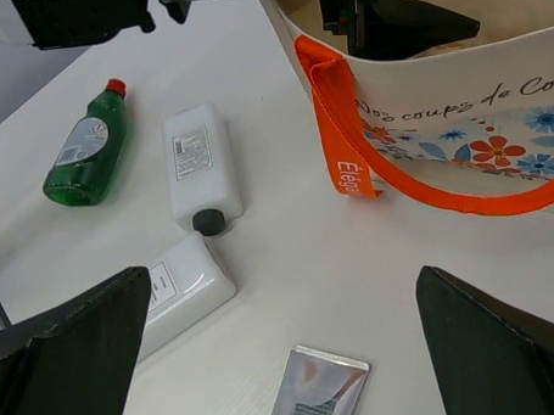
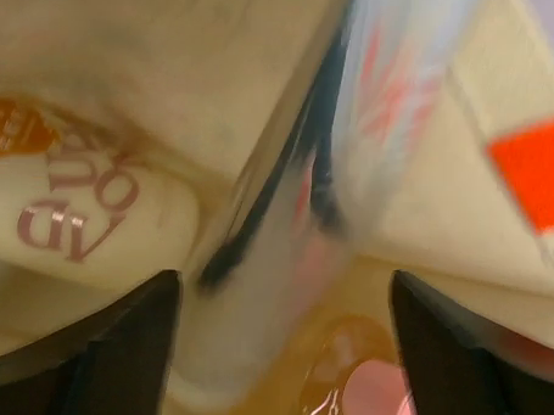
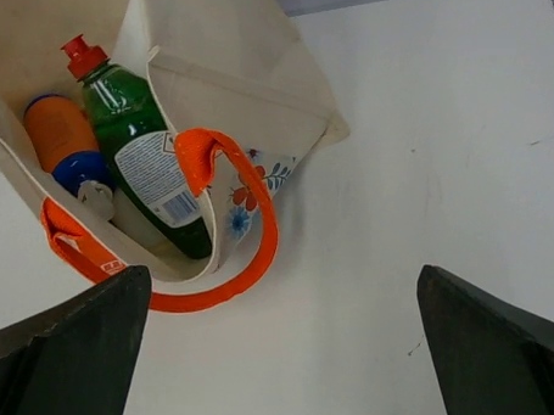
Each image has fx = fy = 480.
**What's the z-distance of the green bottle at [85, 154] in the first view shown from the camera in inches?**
25.1 inches

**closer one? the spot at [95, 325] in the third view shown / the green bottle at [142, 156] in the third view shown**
The spot at [95, 325] in the third view shown

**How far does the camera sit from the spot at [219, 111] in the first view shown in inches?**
26.2 inches

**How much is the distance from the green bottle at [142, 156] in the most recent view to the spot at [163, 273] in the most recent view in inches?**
4.1 inches

